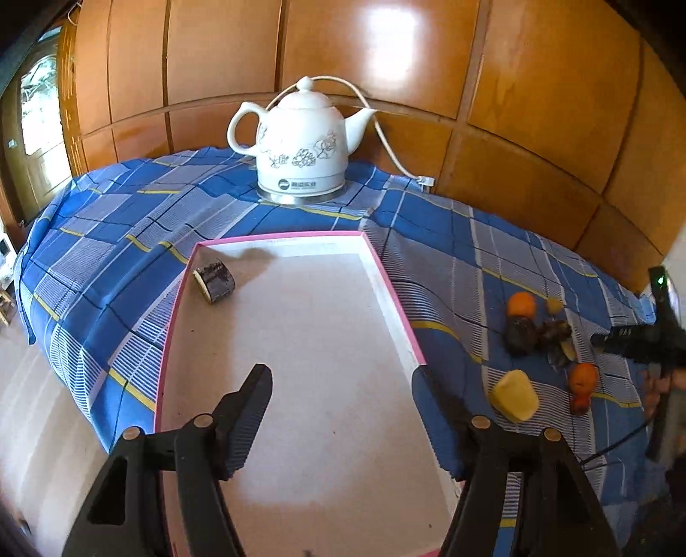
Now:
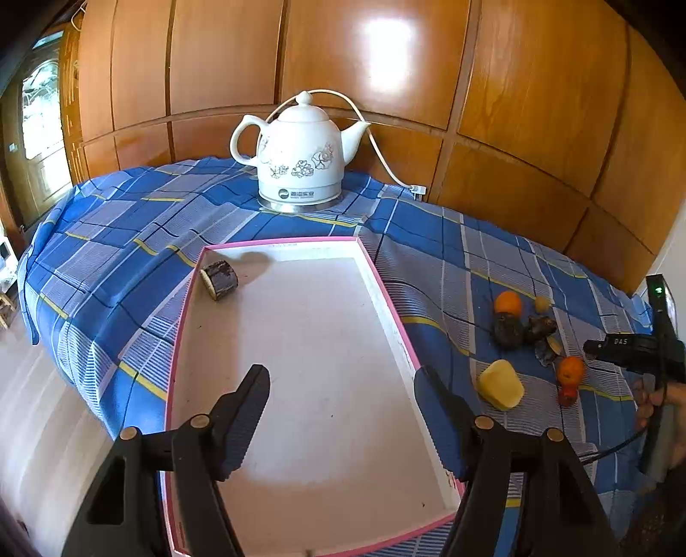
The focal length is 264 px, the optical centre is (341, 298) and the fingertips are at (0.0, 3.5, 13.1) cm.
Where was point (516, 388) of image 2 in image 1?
[531, 399]
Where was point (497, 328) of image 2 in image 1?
[511, 332]
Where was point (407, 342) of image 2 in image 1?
[416, 345]
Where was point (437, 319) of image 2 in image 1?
[448, 323]
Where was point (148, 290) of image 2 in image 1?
[139, 290]
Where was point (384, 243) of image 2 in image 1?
[391, 238]
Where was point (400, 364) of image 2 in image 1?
[406, 368]
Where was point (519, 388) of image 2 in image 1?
[534, 399]
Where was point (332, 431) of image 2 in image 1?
[334, 442]
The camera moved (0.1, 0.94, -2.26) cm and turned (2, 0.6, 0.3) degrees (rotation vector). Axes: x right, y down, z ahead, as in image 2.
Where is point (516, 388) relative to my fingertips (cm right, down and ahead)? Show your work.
In image 1: (531, 399)
Lens distortion: too large to triangulate
Depth ≈ 18.6 cm
Right of the camera ≈ 15.5 cm
Down from the camera ≈ 7.9 cm
Offset = (right, down, depth) - fingertips = (15.5, 7.9, 18.6) - (0.0, 3.5, 13.1) = (15.5, 4.4, 5.5) cm
If I closed now, would that point be between the fingertips? no
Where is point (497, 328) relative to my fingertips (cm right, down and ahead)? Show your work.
In image 1: (511, 332)
Lens distortion: too large to triangulate
Depth ≈ 25.5 cm
Right of the camera ≈ 17.5 cm
Down from the camera ≈ 3.3 cm
Offset = (right, down, depth) - fingertips = (17.5, 3.3, 25.5) - (0.0, 3.5, 13.1) = (17.5, -0.2, 12.4) cm
If I closed now, would that point be between the fingertips? no
